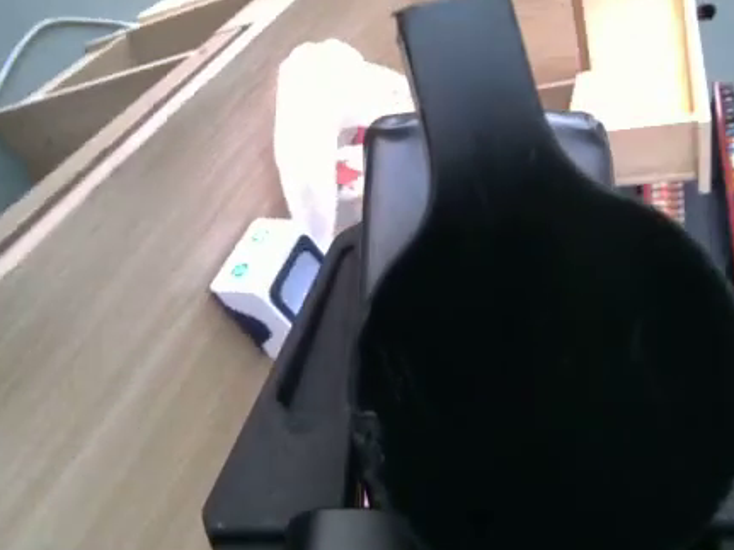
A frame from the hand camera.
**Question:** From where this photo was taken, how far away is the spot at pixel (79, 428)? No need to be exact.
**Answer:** That's 383 mm.

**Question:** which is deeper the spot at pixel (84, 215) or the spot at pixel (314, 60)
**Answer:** I'd go with the spot at pixel (314, 60).

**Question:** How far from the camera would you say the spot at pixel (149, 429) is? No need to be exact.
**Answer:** 432 mm or so.

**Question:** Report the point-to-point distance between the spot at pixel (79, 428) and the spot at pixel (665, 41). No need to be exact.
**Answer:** Straight line: 1207 mm.

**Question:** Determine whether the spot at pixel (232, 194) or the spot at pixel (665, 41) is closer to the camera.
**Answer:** The spot at pixel (232, 194) is nearer the lens.

